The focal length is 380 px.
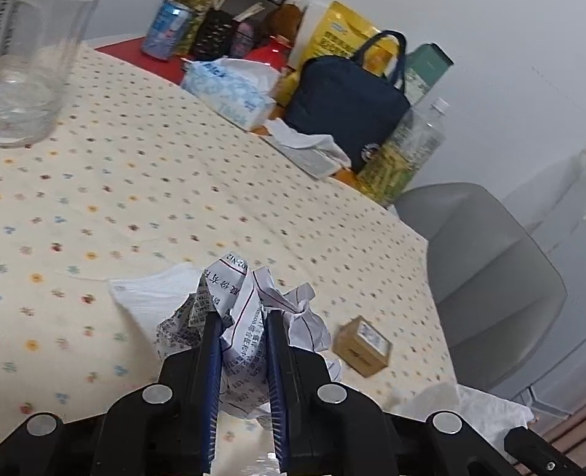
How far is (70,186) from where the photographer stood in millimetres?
269

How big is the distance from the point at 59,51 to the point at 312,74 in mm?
526

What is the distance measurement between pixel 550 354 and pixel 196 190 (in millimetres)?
1143

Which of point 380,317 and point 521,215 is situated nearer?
point 380,317

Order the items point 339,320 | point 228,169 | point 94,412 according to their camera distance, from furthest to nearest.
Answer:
point 228,169
point 339,320
point 94,412

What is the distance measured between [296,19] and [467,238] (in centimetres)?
66.4

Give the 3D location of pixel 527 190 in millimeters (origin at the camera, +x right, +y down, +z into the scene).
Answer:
(823, -154, 1126)

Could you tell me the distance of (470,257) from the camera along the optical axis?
2.562ft

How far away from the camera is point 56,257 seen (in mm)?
216

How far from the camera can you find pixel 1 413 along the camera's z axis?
5.08 inches

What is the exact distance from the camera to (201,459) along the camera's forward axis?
0.06 metres

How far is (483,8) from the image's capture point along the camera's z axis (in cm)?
82.9

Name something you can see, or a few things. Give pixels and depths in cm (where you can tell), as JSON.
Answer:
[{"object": "crumpled printed paper ball", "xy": [241, 307], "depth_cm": 11.3}, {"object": "big clear water jug", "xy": [26, 42]}]

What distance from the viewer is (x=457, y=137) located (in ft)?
3.46

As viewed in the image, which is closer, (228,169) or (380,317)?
(380,317)

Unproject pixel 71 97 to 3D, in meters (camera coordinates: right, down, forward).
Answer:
(-0.251, -0.164, 0.360)

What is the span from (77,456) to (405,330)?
408 mm

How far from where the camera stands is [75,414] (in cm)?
15.7
